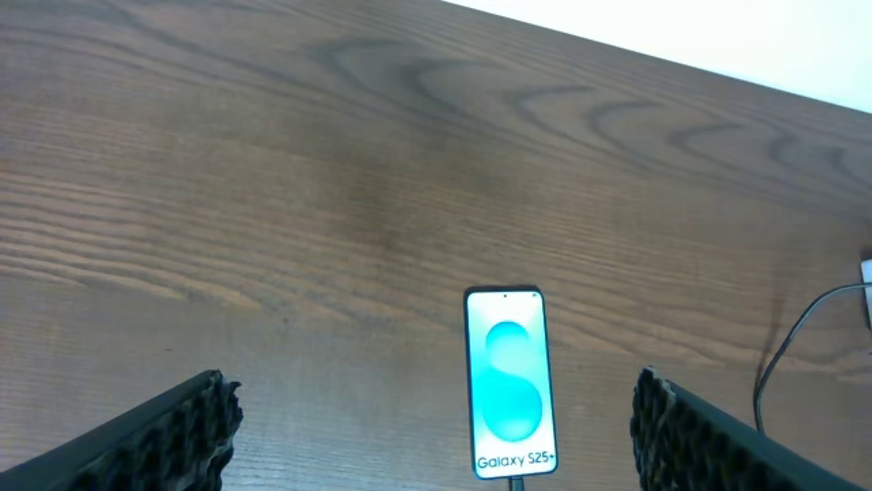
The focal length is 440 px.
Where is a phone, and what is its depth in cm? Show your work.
Pixel: (512, 430)
Endpoints: (467, 383), (549, 378)
Apparent size = √((549 - 467)² + (383 - 378)²) = 82 px
Physical size ≈ 7.4 cm
Distance from the camera = focal length · physical size / apparent size = 440 · 7.4 / 82 = 39.7 cm
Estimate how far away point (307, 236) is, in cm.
38.8
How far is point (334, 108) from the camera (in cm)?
42.1
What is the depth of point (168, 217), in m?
0.367
